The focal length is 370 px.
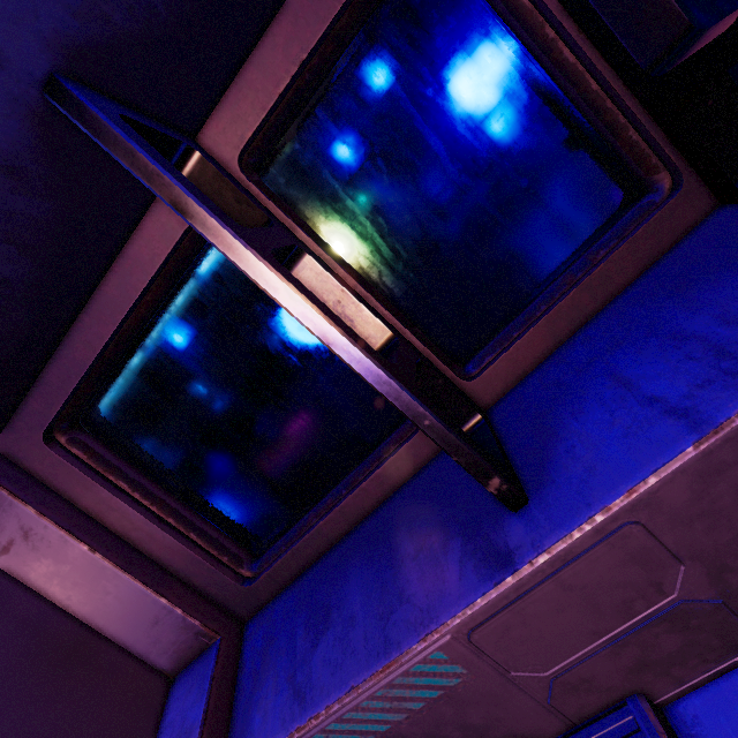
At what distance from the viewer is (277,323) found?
61.0 inches

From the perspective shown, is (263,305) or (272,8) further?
(263,305)

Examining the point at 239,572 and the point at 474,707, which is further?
the point at 239,572

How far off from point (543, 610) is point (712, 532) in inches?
18.2

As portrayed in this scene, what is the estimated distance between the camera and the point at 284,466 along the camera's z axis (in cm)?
175

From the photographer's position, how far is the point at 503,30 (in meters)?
1.22

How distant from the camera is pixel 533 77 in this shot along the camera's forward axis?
4.11 feet

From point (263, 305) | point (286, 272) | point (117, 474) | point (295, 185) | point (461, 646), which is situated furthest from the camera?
point (117, 474)

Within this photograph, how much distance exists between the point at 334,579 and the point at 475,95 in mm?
1895

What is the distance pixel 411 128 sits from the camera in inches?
51.9

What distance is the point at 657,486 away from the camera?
0.88m

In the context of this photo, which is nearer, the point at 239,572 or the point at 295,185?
the point at 295,185

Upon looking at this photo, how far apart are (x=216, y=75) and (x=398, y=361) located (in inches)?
39.9

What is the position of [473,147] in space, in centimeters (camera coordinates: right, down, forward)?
(37, -80, 132)

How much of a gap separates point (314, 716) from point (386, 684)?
30cm

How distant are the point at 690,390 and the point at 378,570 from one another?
1123 mm

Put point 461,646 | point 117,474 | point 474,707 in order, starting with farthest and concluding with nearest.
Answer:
point 117,474, point 474,707, point 461,646

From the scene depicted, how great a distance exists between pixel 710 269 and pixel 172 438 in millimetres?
2126

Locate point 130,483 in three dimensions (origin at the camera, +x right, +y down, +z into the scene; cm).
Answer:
(-111, 53, 172)

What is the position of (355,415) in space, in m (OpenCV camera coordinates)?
(-0.06, 0.21, 1.65)

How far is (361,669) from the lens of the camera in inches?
46.3

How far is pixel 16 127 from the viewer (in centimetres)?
86

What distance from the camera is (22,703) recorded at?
140cm
